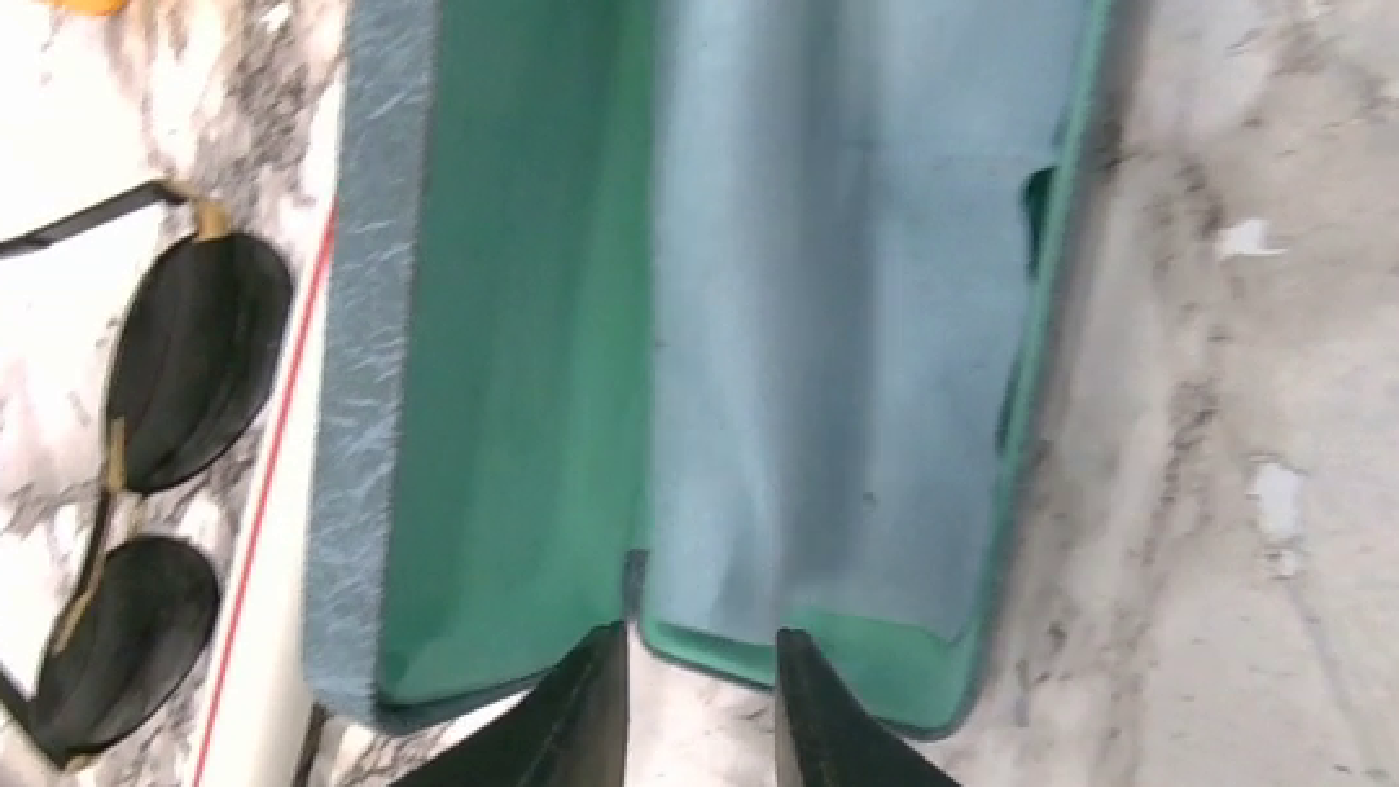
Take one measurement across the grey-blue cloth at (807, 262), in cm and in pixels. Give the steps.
True size: about 6.1 cm
Opposite edges: (657, 258), (1027, 269)
Apparent size = sqrt((1027 - 657)^2 + (269 - 258)^2) = 370 px
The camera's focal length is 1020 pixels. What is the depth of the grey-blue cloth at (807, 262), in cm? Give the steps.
Distance from the camera = focal length * true size / apparent size = 1020 * 6.1 / 370 = 16.8 cm
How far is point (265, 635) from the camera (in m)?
0.229
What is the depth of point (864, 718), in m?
0.108
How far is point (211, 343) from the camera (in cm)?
22.1
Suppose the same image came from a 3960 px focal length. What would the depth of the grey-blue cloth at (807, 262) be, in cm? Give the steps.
Distance from the camera = focal length * true size / apparent size = 3960 * 6.1 / 370 = 65.3 cm
